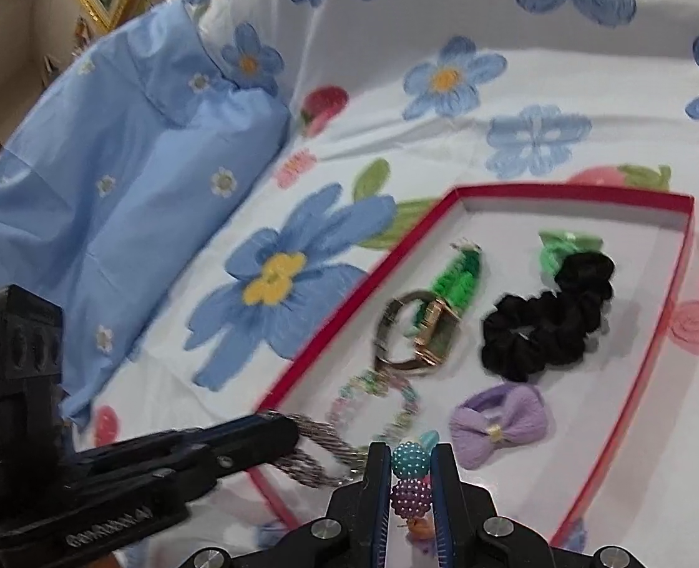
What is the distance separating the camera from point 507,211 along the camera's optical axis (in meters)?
0.296

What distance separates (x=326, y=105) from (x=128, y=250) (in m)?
0.394

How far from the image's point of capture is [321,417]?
0.249m

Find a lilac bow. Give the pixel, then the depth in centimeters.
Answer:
(502,426), 15.9 centimeters

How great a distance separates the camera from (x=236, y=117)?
636 millimetres

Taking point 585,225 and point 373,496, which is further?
point 585,225

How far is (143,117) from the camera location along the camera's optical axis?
0.689 m

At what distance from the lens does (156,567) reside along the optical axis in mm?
169

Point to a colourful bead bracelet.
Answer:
[411,479]

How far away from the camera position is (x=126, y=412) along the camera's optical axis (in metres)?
0.412

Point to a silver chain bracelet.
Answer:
(317,457)

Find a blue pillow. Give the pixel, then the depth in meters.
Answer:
(112, 201), 0.661 meters

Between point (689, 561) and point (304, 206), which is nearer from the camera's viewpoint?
point (689, 561)

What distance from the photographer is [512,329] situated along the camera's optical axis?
0.663 ft

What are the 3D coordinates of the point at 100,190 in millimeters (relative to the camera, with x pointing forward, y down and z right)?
(662, -215, -516)

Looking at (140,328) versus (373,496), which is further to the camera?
(140,328)

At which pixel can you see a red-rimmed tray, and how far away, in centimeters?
(669, 293), 13.6 centimeters

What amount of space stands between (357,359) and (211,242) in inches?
16.49

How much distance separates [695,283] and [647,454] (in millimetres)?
111

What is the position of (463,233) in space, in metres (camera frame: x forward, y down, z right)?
(0.306, -0.044, 0.092)

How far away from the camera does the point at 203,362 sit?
1.263ft

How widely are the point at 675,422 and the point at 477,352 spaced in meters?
0.122

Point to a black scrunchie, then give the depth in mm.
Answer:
(548, 317), 186 mm
